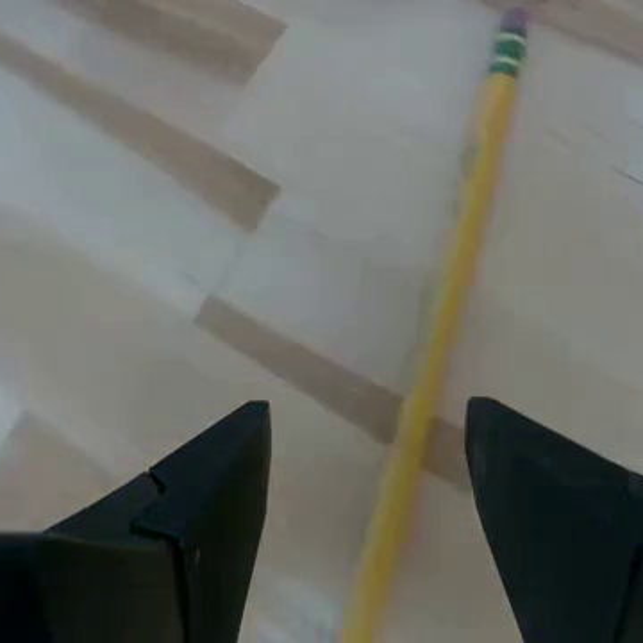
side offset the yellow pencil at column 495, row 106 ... 4 centimetres to the right.
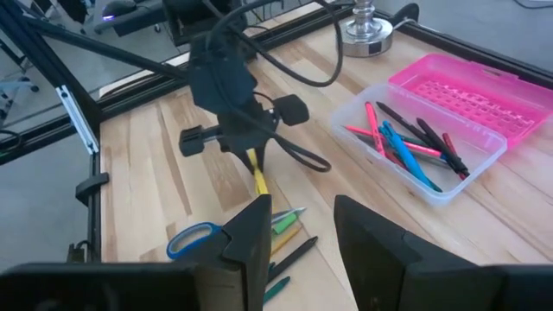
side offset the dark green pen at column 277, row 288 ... 1 centimetre to the left.
